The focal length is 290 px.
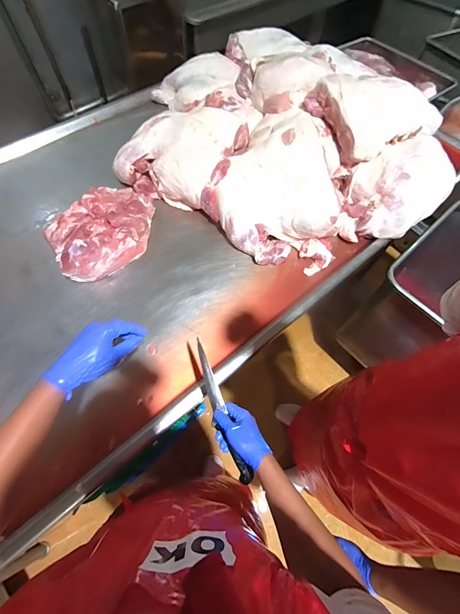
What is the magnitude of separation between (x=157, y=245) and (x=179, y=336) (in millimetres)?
307

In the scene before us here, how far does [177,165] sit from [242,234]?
0.297m

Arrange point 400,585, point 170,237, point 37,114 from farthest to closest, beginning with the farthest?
point 37,114 > point 170,237 > point 400,585

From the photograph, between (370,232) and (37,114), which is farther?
(37,114)

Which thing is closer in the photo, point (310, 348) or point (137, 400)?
point (137, 400)

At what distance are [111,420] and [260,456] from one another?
0.368m

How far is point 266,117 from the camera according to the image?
98.3 centimetres

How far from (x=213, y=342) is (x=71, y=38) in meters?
1.974

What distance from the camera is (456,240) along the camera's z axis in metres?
1.332

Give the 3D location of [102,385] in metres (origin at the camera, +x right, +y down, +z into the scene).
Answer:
(-0.311, 0.192, 0.704)

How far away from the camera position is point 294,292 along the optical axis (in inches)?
32.88

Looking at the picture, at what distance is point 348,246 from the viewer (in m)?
0.937

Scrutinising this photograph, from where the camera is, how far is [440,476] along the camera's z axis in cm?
36.7

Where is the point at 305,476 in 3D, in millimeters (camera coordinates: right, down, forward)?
(284, 637, 1084)

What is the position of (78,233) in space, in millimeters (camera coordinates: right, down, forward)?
(-441, -215, 843)

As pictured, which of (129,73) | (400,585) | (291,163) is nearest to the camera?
(400,585)

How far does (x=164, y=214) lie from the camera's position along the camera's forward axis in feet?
3.115

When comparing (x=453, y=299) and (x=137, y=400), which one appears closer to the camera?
(x=453, y=299)

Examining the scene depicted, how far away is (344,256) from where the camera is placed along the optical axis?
0.929 m

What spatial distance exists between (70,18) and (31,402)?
2122mm

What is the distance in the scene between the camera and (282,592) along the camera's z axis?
23.9 cm

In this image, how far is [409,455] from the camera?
0.416 meters

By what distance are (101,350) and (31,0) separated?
201.8 cm
